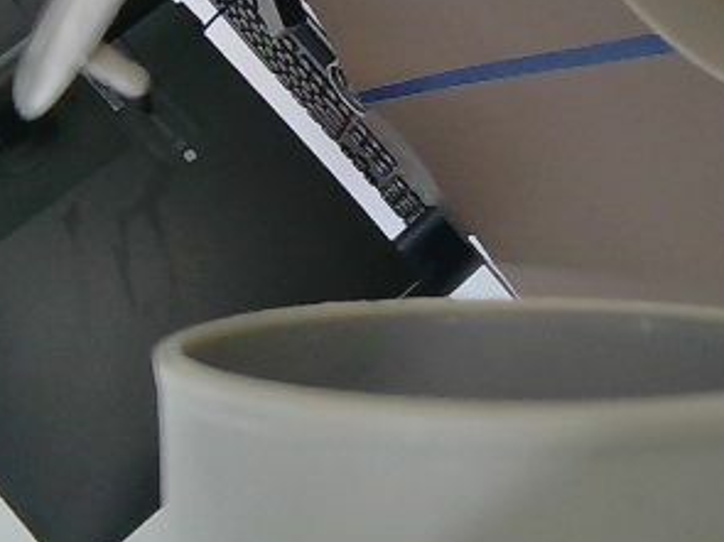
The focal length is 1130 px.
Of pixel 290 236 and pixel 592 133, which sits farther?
pixel 290 236

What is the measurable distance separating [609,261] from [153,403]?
0.328 meters

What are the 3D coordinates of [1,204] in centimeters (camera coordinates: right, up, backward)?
(-25.1, 4.7, -79.9)

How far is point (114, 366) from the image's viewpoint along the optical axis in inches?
30.78

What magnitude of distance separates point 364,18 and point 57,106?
27.2 cm

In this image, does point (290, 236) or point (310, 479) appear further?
point (290, 236)

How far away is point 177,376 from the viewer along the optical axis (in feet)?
0.433

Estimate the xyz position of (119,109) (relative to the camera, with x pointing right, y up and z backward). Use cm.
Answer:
(-17.6, 11.8, -82.9)

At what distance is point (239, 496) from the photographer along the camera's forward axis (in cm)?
12.0

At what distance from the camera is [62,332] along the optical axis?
784 mm

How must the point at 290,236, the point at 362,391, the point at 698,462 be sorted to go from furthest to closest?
1. the point at 290,236
2. the point at 362,391
3. the point at 698,462

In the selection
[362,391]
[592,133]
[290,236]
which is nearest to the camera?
[362,391]

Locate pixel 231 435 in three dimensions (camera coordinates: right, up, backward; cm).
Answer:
(-1.4, -1.7, -12.1)

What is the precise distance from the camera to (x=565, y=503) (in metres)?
0.106

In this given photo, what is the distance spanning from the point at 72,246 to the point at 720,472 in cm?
72.6

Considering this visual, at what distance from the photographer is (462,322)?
0.187 m

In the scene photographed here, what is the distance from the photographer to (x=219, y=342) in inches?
6.67

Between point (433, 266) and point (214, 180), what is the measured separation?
22.9cm

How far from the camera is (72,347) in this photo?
78.2cm

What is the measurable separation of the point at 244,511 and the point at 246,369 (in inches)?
2.21

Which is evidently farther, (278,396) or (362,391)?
(362,391)

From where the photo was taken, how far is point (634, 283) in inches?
25.15

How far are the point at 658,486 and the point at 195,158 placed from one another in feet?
2.424
